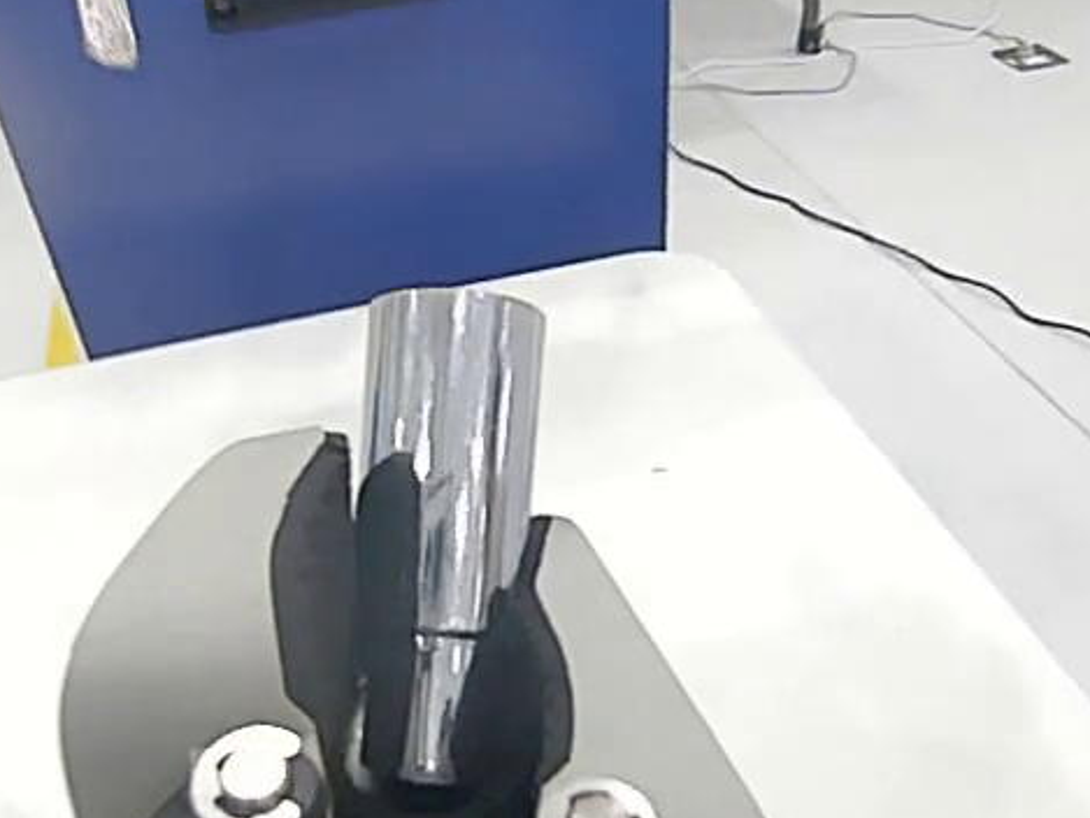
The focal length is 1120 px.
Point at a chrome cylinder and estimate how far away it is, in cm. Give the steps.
Position in the image: (456, 363)
Edge pixels: (421, 783), (458, 289)
Size in the image = sqrt((458 - 421)**2 + (783 - 289)**2) = 495 px
Actual size ~ 5.1 cm
Distance = focal length * actual size / size in the image = 1120 * 5.1 / 495 = 11.5 cm
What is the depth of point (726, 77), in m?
2.442
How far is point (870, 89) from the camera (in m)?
2.320
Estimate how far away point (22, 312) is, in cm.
196.1
